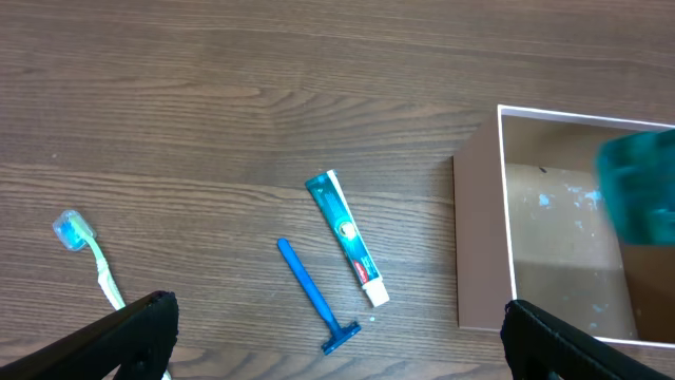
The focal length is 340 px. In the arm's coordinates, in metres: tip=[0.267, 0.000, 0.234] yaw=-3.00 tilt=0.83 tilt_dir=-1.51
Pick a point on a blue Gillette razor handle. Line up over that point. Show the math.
Blue Gillette razor handle: at (341, 333)
Where the gripper would land: (315, 319)
Offset right in the image: about 0.023 m
Offset up in the image: about -0.011 m
Image right, in the arm's axes = (cos(yaw), sin(yaw)) = (cos(-3.00), sin(-3.00)) = (-0.990, -0.141)
Image up, in the arm's axes = (-sin(yaw), cos(yaw)) = (0.141, -0.990)
Move = offset right * image right + offset up * image up = 0.023 * (-0.990, -0.141) + (-0.011) * (0.141, -0.990) = (-0.024, 0.008) m
Target = tip + move = (0.267, 0.000) + (-0.024, 0.008) = (0.243, 0.008) m
Distance to move = sqrt((-0.024)^2 + 0.008^2) = 0.025 m
Lined up already (within 0.02 m)? 0.025 >= 0.02, so no
